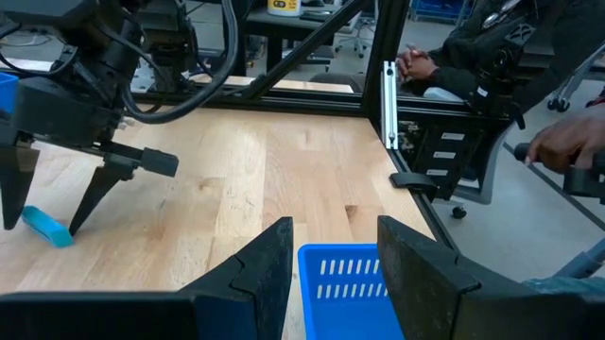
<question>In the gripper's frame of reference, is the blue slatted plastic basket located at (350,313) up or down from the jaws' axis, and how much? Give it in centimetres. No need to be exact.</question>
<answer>Shift 13 centimetres down.</answer>
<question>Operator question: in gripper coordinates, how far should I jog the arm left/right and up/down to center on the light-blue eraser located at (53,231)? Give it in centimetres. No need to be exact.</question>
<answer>Move the gripper 22 centimetres to the left and 8 centimetres down.</answer>
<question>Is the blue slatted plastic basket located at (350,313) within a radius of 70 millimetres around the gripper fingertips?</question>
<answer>No</answer>
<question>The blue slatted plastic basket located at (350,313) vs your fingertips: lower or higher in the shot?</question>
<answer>In the shot, the blue slatted plastic basket located at (350,313) appears lower than the fingertips.</answer>
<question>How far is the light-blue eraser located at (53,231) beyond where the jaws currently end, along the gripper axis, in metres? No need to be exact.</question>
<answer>Looks like 0.13 metres.</answer>
